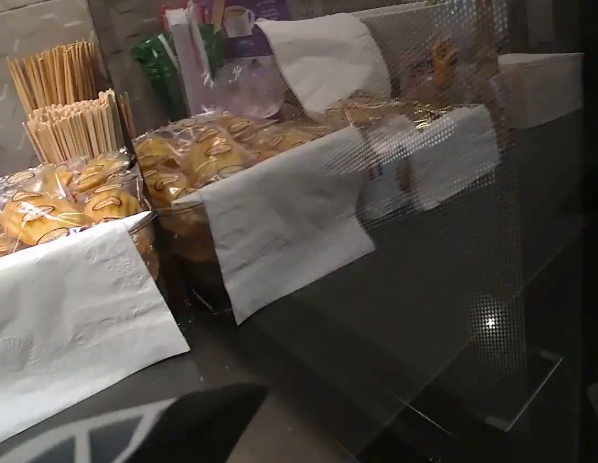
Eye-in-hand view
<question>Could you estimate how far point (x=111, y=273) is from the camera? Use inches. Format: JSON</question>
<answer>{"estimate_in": 15.8}</answer>
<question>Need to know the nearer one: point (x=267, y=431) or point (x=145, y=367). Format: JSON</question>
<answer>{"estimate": "point (x=267, y=431)"}</answer>
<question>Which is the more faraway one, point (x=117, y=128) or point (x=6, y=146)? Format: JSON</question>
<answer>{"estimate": "point (x=6, y=146)"}</answer>
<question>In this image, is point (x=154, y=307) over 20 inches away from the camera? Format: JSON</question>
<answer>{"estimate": false}</answer>
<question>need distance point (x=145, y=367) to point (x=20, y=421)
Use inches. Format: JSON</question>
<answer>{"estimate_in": 3.8}</answer>
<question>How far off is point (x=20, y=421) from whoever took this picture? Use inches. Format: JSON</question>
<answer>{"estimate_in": 15.6}</answer>
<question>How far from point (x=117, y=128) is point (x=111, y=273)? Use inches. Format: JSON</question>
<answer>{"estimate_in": 9.9}</answer>
